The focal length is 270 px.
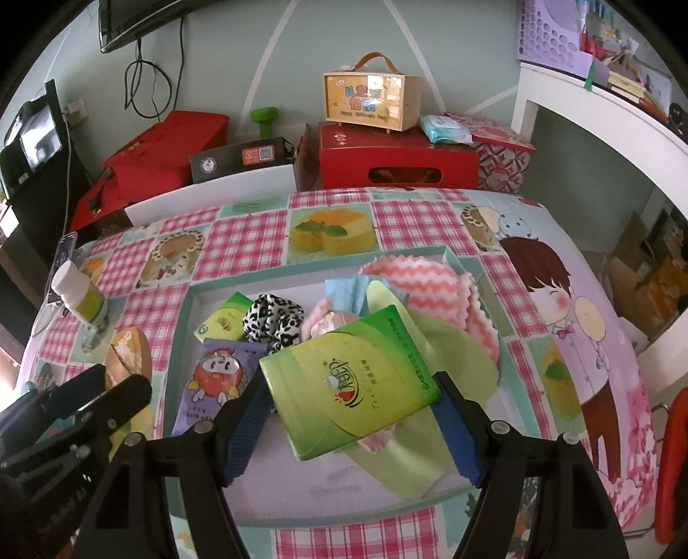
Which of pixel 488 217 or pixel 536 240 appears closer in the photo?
pixel 536 240

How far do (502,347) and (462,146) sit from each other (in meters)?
0.471

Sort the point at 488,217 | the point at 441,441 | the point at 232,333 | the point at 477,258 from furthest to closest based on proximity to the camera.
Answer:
the point at 488,217 → the point at 477,258 → the point at 232,333 → the point at 441,441

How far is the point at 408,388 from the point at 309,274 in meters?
0.198

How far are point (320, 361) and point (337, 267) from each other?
18.2 cm

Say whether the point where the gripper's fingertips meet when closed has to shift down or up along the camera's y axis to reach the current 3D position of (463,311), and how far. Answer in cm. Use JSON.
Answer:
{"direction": "up", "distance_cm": 3.0}

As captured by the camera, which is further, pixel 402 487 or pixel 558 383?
pixel 558 383

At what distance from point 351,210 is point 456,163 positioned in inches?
11.10

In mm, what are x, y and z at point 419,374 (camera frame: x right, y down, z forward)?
(29, 29, 101)

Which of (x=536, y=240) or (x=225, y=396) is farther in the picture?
(x=536, y=240)

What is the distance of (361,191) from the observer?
400 mm

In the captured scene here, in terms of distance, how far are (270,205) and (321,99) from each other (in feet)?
1.385

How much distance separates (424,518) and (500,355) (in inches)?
5.94

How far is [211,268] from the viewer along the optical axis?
0.312 meters

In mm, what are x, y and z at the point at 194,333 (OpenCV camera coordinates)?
(-150, 29, 225)

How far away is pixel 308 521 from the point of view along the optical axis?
5.50 inches

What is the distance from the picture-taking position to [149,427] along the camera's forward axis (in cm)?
18.7

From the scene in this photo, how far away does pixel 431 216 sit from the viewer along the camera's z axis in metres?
0.358

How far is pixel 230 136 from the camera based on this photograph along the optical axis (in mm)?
595

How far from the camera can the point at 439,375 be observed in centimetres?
10.7

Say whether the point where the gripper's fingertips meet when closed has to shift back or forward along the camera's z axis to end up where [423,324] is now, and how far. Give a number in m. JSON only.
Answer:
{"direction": "forward", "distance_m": 0.066}

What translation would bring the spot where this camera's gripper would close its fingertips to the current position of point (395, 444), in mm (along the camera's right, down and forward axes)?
(35, 71, 50)

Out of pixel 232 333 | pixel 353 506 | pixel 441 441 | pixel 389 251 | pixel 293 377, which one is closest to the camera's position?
pixel 293 377

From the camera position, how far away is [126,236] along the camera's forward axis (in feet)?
1.242

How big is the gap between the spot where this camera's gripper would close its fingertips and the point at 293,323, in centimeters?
8.5

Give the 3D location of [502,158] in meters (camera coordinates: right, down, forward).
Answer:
(0.371, -0.353, 0.490)

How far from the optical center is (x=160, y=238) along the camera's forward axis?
361mm
